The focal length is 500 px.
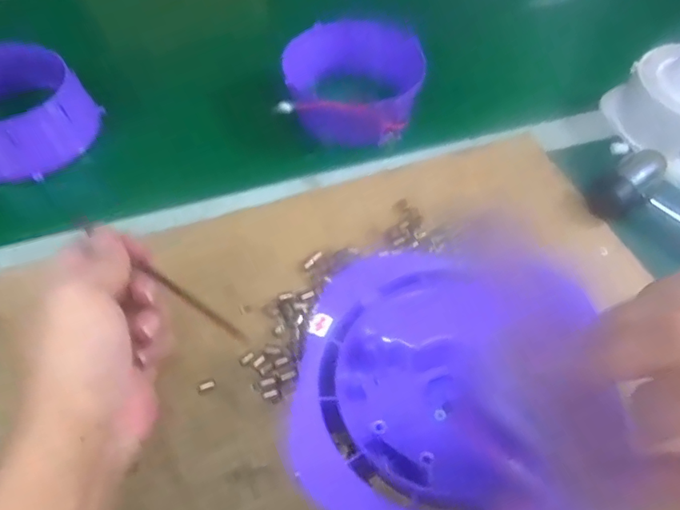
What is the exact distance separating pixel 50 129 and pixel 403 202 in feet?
1.039

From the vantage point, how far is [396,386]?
0.250 metres

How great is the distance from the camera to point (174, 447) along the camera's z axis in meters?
0.291

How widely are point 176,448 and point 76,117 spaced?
0.331m

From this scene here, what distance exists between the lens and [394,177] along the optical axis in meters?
0.416

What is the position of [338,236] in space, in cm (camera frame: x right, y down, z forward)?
(-0.1, -1.4, 38.2)

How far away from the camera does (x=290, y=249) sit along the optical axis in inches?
14.62

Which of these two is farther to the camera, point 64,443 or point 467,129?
point 467,129

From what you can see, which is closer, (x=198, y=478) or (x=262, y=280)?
(x=198, y=478)

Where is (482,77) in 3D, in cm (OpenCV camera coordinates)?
(34.5, -42.6, 119.5)

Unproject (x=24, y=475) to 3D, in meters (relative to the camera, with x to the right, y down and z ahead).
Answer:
(-0.127, 0.089, 0.203)

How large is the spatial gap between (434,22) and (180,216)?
37.60 inches

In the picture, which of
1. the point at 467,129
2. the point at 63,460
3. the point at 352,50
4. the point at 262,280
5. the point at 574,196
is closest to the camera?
the point at 63,460

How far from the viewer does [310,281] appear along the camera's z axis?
355mm

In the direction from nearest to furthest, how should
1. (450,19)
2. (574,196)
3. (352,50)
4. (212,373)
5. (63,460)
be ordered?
(63,460), (212,373), (574,196), (352,50), (450,19)

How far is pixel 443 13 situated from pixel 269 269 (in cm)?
98.6

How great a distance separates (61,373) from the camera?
8.55 inches

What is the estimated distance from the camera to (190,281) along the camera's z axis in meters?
0.351

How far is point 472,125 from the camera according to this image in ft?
4.215

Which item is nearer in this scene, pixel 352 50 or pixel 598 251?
pixel 598 251

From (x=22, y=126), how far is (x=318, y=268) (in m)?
0.285

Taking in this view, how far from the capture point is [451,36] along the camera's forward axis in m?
1.149
